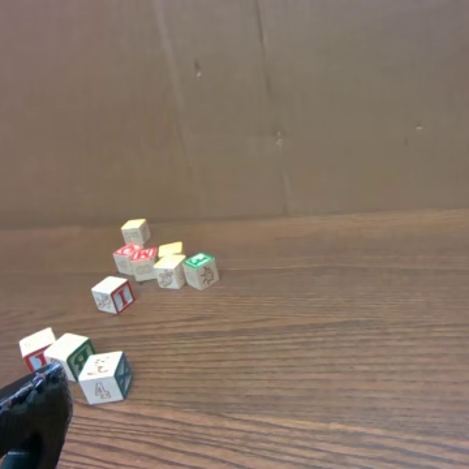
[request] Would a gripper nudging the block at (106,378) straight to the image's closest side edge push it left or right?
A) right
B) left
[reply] B
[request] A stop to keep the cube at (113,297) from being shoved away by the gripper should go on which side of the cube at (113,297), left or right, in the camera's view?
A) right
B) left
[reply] B
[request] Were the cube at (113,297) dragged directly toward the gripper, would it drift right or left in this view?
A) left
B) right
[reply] B
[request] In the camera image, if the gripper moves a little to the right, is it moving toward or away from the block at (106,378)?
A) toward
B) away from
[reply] B
